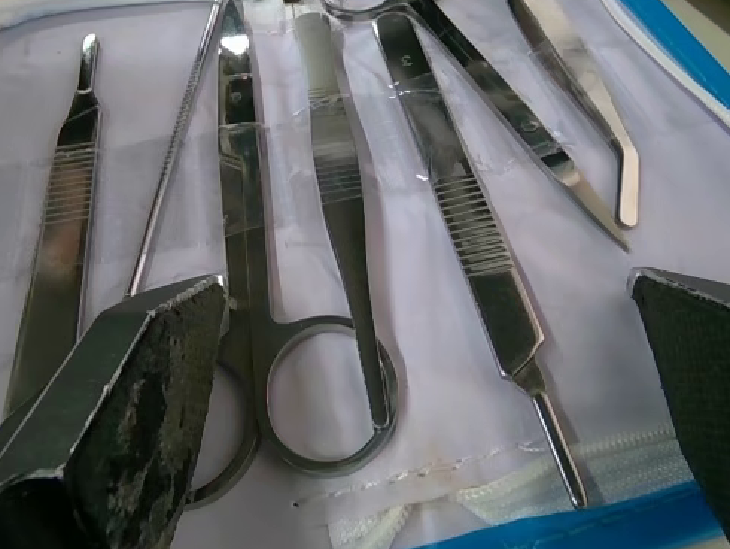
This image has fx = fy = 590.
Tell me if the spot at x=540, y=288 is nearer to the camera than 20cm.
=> Yep
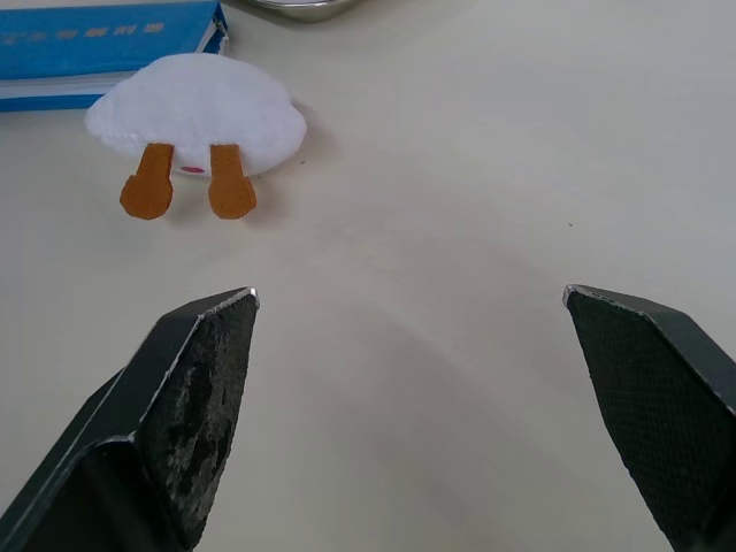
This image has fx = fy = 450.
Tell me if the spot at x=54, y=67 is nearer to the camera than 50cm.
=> Yep
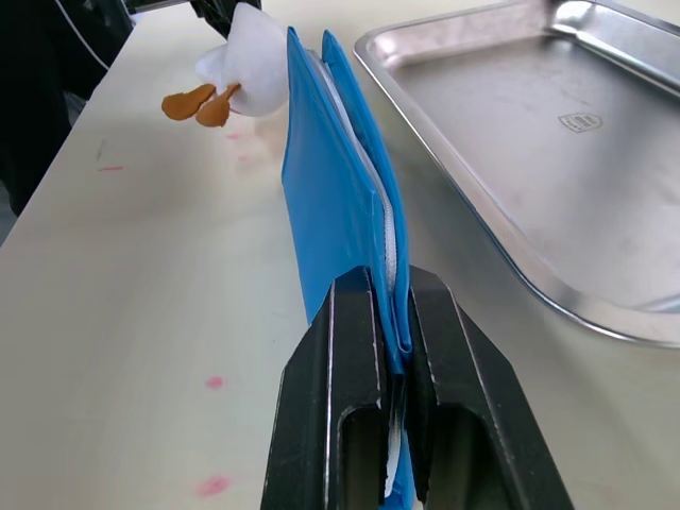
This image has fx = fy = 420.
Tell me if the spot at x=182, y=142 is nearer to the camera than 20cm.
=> Nope
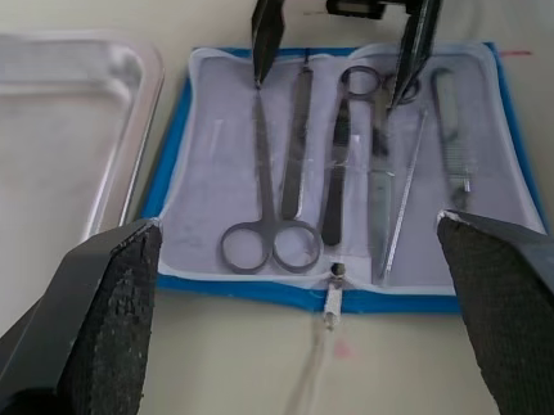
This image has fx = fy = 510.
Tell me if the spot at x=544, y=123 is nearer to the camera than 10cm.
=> Nope
